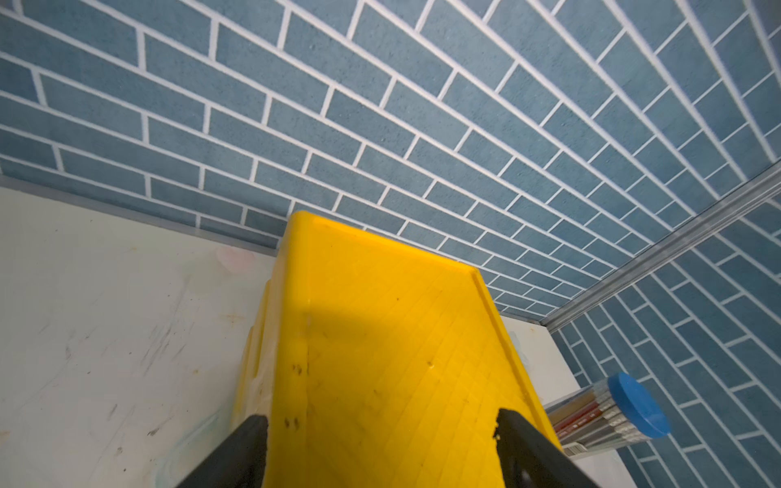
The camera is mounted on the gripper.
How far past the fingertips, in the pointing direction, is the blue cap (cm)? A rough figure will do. 14 centimetres
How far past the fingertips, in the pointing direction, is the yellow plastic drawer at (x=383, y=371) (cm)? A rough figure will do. 5 centimetres
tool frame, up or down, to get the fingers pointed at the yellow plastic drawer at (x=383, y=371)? down
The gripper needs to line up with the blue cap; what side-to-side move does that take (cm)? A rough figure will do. right 29 centimetres
